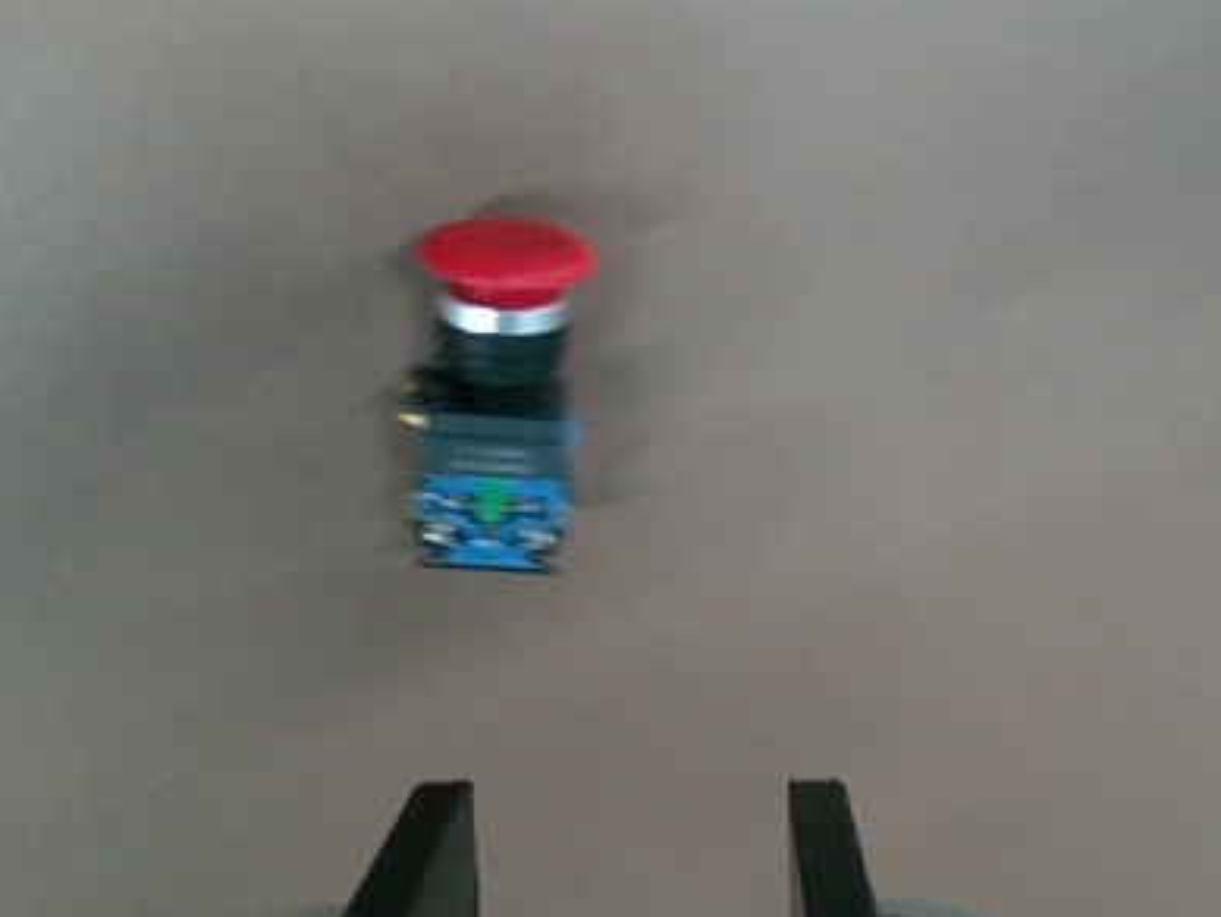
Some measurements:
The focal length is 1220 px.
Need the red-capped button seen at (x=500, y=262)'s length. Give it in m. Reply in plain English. Physically, the red-capped button seen at (x=500, y=262) is about 0.037 meters in length.
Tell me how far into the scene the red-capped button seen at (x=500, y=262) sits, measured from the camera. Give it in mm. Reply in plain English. The camera is separated from the red-capped button seen at (x=500, y=262) by 263 millimeters.
